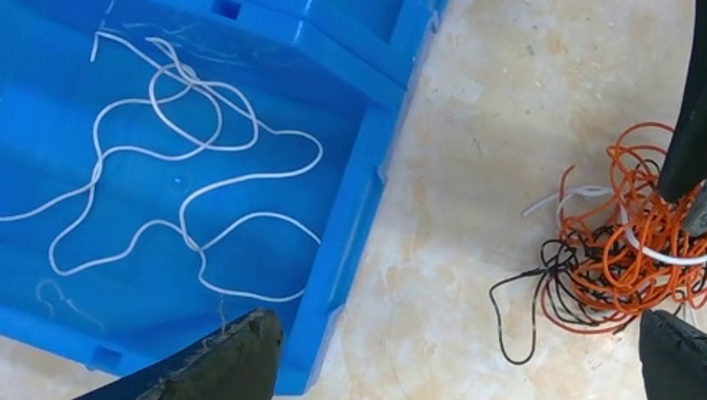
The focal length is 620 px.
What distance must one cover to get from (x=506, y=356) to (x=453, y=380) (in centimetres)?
3.2

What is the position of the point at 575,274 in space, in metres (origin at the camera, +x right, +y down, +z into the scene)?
(0.111, 0.037, 0.296)

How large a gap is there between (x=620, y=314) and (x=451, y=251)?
0.10 meters

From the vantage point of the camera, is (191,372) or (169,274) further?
(169,274)

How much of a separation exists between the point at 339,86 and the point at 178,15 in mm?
69

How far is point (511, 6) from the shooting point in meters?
0.35

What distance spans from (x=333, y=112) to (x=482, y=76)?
8.5 centimetres

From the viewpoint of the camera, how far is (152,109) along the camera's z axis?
373 mm

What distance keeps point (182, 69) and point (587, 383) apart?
0.931ft

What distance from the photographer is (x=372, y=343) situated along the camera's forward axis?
34.3 cm

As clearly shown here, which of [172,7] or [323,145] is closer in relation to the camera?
[172,7]

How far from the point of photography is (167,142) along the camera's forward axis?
1.215ft

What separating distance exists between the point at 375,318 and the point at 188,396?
0.804ft

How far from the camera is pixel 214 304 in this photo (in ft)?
1.16

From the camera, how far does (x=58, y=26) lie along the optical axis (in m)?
0.39

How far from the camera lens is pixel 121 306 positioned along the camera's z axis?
12.18 inches

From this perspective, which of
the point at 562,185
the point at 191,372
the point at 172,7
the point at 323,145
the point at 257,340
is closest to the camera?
the point at 191,372

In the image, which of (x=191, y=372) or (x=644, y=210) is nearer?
(x=191, y=372)

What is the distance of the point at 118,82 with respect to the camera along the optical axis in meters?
0.38

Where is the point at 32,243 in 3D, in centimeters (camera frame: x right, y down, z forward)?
(-17.6, 2.5, 37.6)

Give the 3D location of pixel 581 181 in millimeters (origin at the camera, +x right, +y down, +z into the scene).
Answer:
(126, -11, 331)

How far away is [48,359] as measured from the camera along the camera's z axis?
14.69 inches

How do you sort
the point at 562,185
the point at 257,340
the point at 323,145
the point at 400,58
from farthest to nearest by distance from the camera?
the point at 323,145, the point at 562,185, the point at 400,58, the point at 257,340
